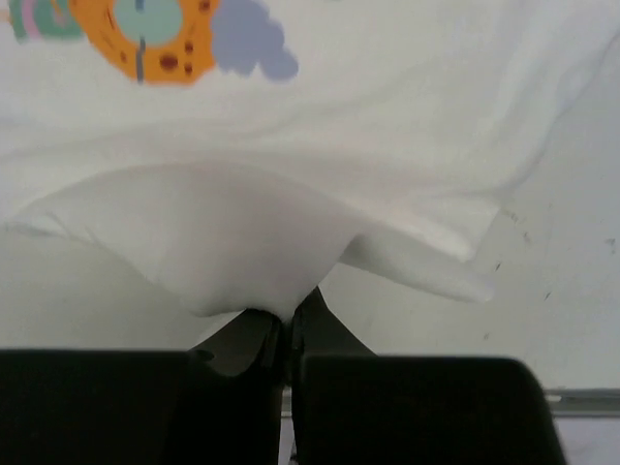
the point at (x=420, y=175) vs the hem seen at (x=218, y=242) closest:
hem seen at (x=218, y=242)
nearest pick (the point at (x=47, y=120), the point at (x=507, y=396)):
point at (x=507, y=396)
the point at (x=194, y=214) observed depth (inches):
7.6
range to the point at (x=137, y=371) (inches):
1.3
